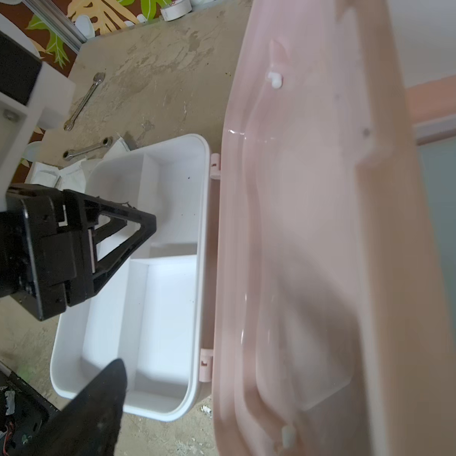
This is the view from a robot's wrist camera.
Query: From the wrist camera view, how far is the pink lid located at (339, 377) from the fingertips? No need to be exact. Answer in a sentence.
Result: It measures 5 cm.
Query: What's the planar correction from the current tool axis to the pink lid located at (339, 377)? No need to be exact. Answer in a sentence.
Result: It's 5 cm to the right and 2 cm down in the gripper's frame.
